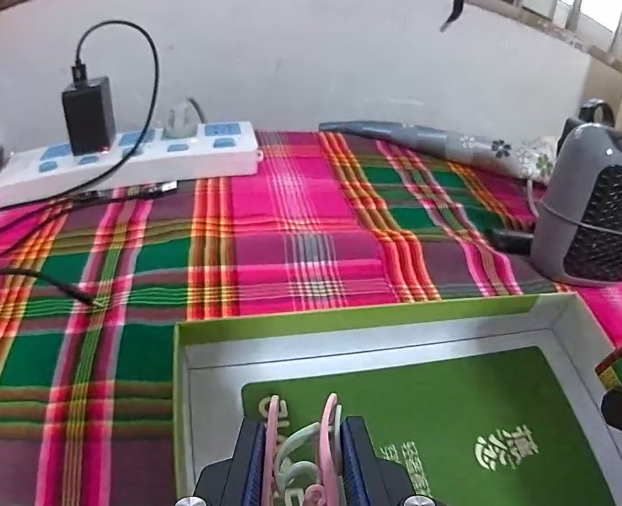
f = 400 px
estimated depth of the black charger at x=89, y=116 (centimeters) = 30.1
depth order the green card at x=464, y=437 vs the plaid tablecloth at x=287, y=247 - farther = plaid tablecloth
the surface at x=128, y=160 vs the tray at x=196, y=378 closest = tray at x=196, y=378
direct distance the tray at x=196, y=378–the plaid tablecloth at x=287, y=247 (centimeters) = 11.3
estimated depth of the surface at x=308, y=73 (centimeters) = 53.1
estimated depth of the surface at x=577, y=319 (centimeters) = 21.7
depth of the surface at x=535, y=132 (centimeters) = 65.1
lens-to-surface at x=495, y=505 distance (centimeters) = 14.5
